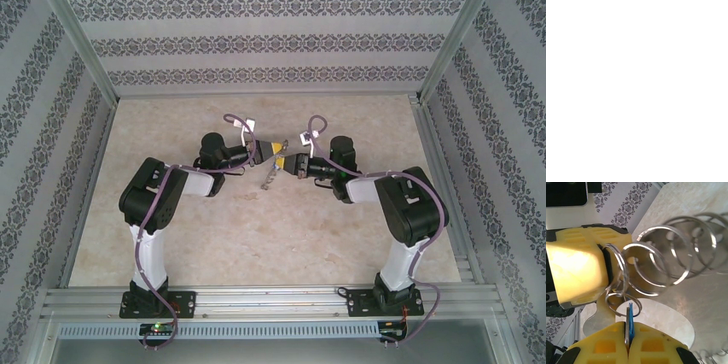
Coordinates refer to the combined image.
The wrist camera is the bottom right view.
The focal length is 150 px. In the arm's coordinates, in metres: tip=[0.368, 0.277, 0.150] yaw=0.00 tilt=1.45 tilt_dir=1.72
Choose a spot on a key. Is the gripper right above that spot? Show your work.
Key: pixel (631, 320)
Spot straight below the gripper: (629, 331)
Offset right in the image ≈ 0.009 m
Offset up in the image ≈ 0.000 m
Image right, in the arm's axes = (cos(yaw), sin(yaw)) = (cos(0.00), sin(0.00)) = (1.000, 0.000)
Image up, in the arm's axes = (-sin(yaw), cos(yaw)) = (0.000, 1.000)
Move = offset right · image right + offset up · image up = 0.009 · (1.000, 0.000) + 0.000 · (0.000, 1.000) = (0.009, 0.000) m
Goal = tip + move = (0.368, 0.277) + (0.009, 0.000) = (0.377, 0.277) m
Distance to move = √(0.009² + 0.000²) = 0.009 m
Lined up (within 0.02 m)? 0.009 < 0.02, so yes
